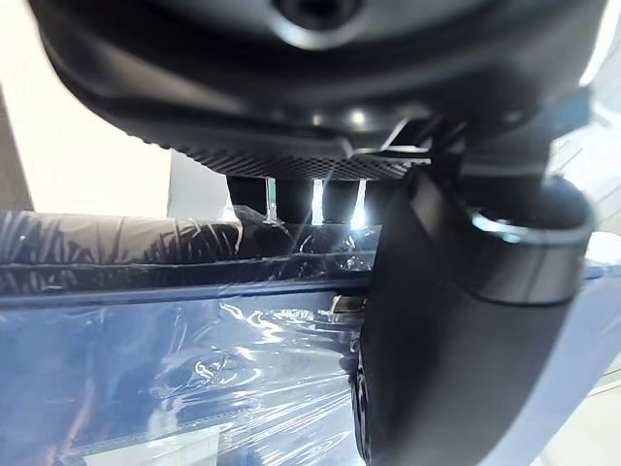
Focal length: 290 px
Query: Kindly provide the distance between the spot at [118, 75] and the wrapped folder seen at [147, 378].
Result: 7.5cm.
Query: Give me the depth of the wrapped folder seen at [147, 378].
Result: 8.1cm.
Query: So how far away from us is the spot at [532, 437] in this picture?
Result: 13.5cm.
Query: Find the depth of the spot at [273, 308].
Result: 8.4cm.
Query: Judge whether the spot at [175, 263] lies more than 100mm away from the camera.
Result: No.
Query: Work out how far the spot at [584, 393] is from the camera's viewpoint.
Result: 12.9cm.
